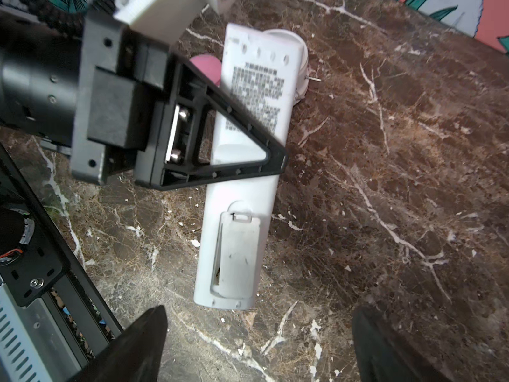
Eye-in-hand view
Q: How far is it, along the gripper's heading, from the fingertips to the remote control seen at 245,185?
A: 0.072 meters
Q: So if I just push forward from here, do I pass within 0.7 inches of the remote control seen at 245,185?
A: no
